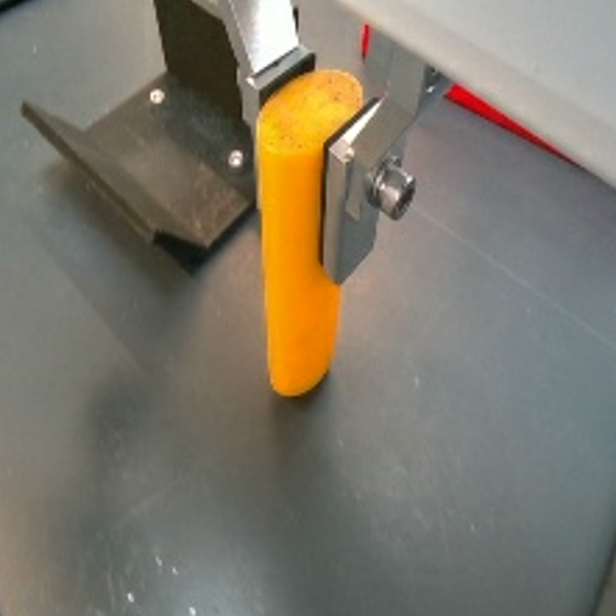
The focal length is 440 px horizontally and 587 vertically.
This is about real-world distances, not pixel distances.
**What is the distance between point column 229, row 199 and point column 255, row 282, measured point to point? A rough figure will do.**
0.04 meters

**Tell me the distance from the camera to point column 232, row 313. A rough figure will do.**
0.22 meters

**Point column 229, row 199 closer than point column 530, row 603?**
no

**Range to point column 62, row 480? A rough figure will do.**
0.18 meters

